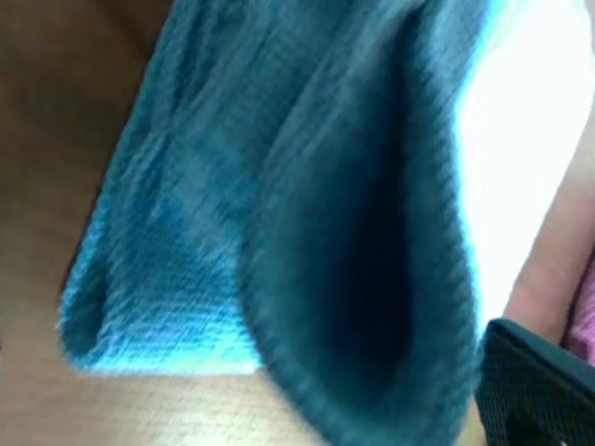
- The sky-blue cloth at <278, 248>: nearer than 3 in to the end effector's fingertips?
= Yes.
